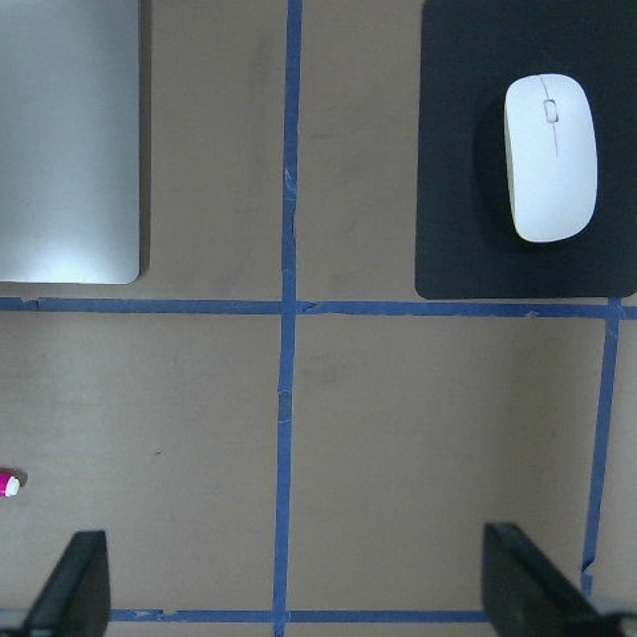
Operator: Hand frame: the mouse at (548,155)'s up/down offset from the tool axis, in m? A rough figure will do.
Robot: 0.14 m up
Operator: What's the along-axis gap between the gripper tips and the mouse at (548,155), in m? A rough figure will do.
Robot: 0.27 m
Operator: From the jaws, how far left or right is the mouse at (548,155), in m? A rough figure will do.
Robot: 0.19 m to the right
